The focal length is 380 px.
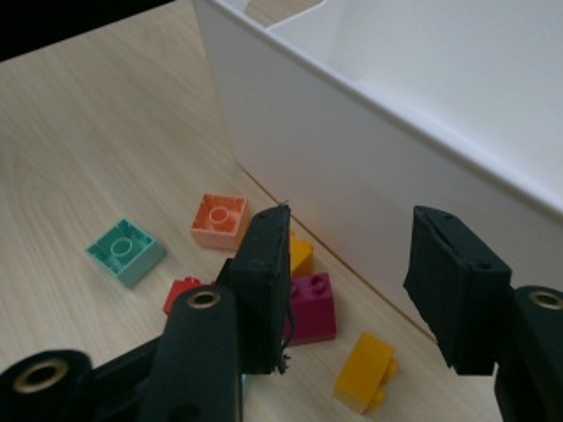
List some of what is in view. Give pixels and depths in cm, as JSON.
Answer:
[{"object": "yellow brick", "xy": [368, 370], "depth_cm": 18.8}, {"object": "white bin", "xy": [438, 167], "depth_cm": 12.5}]

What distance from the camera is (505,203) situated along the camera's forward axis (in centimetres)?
11.2

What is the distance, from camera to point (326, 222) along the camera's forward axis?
23.0 cm

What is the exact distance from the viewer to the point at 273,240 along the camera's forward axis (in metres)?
0.082

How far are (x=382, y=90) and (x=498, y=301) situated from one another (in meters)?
0.313

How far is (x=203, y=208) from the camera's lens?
0.880ft

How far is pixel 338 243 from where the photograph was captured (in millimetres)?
235

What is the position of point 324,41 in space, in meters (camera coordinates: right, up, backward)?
(0.037, 0.142, -0.317)

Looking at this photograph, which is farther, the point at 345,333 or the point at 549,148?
the point at 549,148

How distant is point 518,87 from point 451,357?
259mm

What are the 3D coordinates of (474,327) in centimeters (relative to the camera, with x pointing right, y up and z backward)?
(3.7, -2.2, -7.0)

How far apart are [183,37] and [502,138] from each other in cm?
34.4

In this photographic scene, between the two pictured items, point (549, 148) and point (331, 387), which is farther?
point (549, 148)

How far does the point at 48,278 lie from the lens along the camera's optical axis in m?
0.267

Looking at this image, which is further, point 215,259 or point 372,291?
point 215,259

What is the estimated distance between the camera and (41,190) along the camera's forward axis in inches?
12.28

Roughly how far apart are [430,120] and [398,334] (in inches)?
7.58

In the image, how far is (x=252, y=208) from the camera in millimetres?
291
